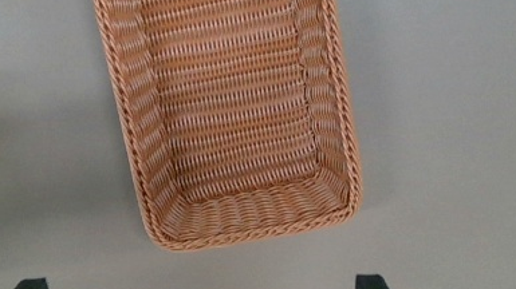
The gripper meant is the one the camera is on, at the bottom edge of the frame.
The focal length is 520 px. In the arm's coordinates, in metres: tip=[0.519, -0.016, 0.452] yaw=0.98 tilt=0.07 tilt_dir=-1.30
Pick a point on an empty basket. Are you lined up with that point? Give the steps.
Empty basket: at (229, 97)
Going straight down, the gripper lands at: (240, 84)
Error right in the image ≈ -0.012 m
Error up in the image ≈ -0.014 m
Image right, in the arm's axes = (cos(yaw), sin(yaw)) = (cos(0.98), sin(0.98)) = (0.557, 0.830)
Image up, in the arm's axes = (-sin(yaw), cos(yaw)) = (-0.830, 0.557)
Move = error right · image right + error up · image up = -0.012 · (0.557, 0.830) + (-0.014) · (-0.830, 0.557) = (0.005, -0.018) m
Target = tip + move = (0.519, -0.016) + (0.005, -0.018) = (0.524, -0.034) m
Length of the move = √(0.005² + (-0.018)²) = 0.019 m
Lined up (within 0.02 m)? 0.019 < 0.02, so yes
